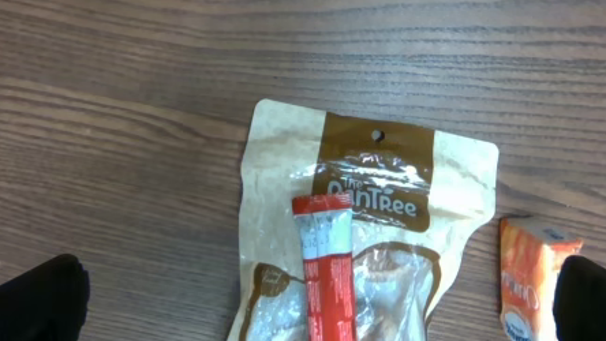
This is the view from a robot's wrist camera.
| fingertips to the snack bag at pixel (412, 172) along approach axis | 15.5 cm |
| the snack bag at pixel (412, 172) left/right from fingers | right by 5.8 cm |
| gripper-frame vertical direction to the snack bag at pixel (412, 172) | down |
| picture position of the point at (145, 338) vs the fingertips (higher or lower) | lower |
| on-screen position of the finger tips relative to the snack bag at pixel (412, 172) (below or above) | below |
